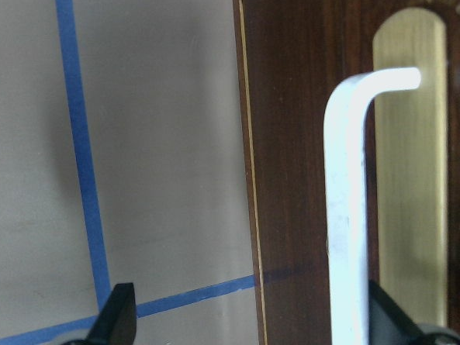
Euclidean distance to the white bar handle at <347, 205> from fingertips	68 millimeters
